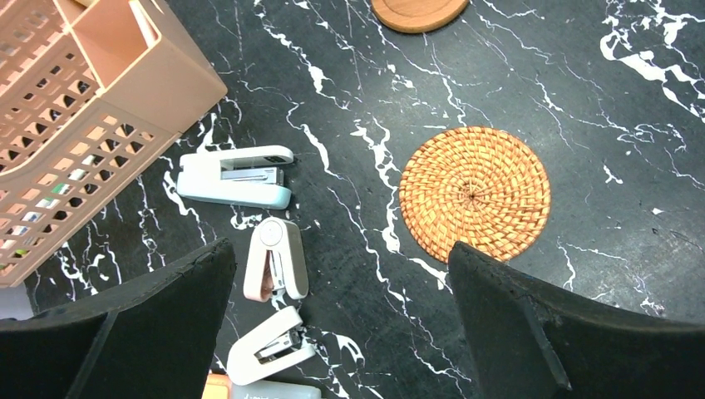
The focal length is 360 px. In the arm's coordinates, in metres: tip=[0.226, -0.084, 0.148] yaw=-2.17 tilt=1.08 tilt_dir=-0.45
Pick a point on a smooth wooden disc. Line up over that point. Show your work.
Smooth wooden disc: pixel (410, 21)
Going straight down, the gripper lands at: (388, 258)
Offset right in the picture ≈ 0.024 m
Offset up in the picture ≈ 0.198 m
Picture right, in the arm's axes = (cos(yaw), sin(yaw)) = (cos(-2.17), sin(-2.17)) = (-0.564, -0.826)
Picture up, in the arm's axes = (-sin(yaw), cos(yaw)) = (0.826, -0.564)
Move = offset right × picture right + offset up × picture up = 0.024 × (-0.564, -0.826) + 0.198 × (0.826, -0.564) = (0.150, -0.131) m
Target = tip + move = (0.226, -0.084) + (0.150, -0.131) = (0.376, -0.215) m
Distance to move = √(0.150² + (-0.131)²) = 0.199 m
Lined up before moving (within 0.02 m)? 0.199 ≥ 0.02, so no
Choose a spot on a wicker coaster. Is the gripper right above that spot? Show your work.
Wicker coaster: pixel (473, 189)
Going straight down, the gripper lands at: (388, 258)
Offset right in the picture ≈ 0.065 m
Offset up in the picture ≈ 0.050 m
Picture right, in the arm's axes = (cos(yaw), sin(yaw)) = (cos(-2.17), sin(-2.17)) = (-0.564, -0.826)
Picture up, in the arm's axes = (-sin(yaw), cos(yaw)) = (0.826, -0.564)
Move = offset right × picture right + offset up × picture up = 0.065 × (-0.564, -0.826) + 0.050 × (0.826, -0.564) = (0.005, -0.082) m
Target = tip + move = (0.226, -0.084) + (0.005, -0.082) = (0.231, -0.166) m
Distance to move = √(0.005² + (-0.082)²) = 0.082 m
Lined up (within 0.02 m)? 0.082 ≥ 0.02, so no
